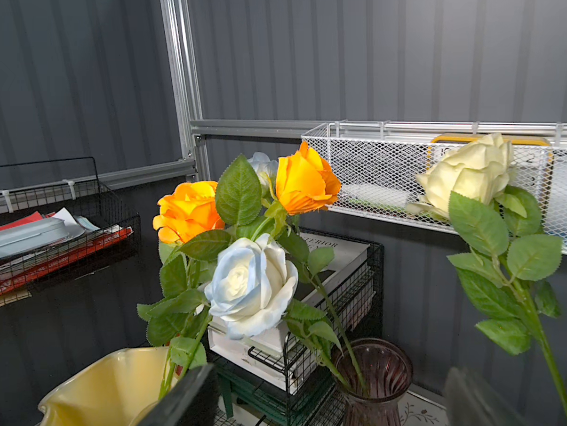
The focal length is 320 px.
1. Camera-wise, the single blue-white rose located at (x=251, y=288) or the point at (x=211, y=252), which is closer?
single blue-white rose located at (x=251, y=288)
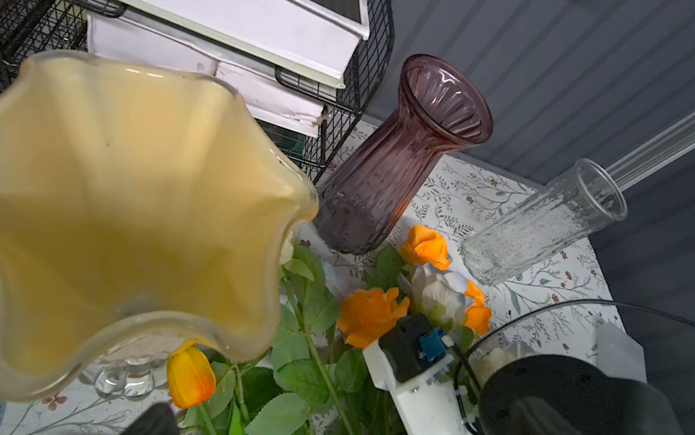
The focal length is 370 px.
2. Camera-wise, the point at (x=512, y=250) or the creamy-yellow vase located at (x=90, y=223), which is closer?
creamy-yellow vase located at (x=90, y=223)
